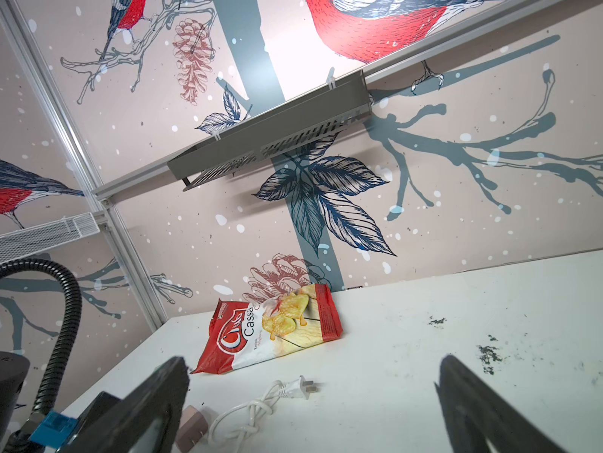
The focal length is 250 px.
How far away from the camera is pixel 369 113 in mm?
423

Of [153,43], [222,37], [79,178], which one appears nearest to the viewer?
[222,37]

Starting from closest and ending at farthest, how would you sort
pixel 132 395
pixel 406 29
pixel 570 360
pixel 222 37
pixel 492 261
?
pixel 132 395
pixel 570 360
pixel 406 29
pixel 492 261
pixel 222 37

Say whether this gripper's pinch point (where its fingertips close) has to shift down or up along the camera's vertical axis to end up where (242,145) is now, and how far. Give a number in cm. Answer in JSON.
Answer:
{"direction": "up", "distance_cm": 18.1}

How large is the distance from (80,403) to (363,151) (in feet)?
2.632

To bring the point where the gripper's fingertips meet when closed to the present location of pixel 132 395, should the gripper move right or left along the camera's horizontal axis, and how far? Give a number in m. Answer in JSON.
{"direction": "left", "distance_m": 0.051}

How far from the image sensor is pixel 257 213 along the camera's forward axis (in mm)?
677

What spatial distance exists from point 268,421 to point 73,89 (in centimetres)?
91.7

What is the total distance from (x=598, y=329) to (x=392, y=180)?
1.217 ft

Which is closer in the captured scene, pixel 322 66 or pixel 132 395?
pixel 132 395

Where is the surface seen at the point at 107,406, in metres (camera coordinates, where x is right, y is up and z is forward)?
(-0.122, -0.106, 0.167)

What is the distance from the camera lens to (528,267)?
1.494 feet

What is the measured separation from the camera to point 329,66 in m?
0.526

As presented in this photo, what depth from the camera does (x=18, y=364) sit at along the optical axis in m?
0.205

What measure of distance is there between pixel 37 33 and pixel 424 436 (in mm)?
1173

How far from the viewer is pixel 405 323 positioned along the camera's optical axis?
0.442m

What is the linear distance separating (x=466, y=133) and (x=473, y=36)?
15.2 centimetres

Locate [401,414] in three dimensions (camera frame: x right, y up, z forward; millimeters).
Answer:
(122, -213, 306)

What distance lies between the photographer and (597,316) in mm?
324

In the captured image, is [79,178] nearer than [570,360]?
No

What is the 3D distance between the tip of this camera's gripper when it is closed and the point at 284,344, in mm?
411

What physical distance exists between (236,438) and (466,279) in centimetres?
47.1

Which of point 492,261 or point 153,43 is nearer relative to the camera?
point 492,261

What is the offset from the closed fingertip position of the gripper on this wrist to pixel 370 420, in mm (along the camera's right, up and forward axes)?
(83, -175, 218)

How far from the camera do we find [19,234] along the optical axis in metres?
0.605

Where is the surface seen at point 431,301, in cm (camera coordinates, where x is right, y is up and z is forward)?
(24.6, -13.2, 46.9)

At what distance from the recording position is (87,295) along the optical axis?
723mm
